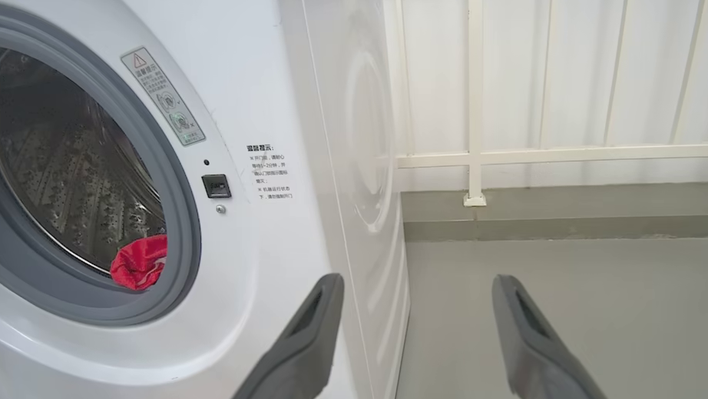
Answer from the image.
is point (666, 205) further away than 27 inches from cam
yes
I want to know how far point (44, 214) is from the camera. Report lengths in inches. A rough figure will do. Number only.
22
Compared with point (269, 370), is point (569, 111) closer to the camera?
no
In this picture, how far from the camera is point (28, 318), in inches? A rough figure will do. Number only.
20
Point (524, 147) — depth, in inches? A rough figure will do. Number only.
44
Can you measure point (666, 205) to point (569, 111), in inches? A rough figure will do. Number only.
15
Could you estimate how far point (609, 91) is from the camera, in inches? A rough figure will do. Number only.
40
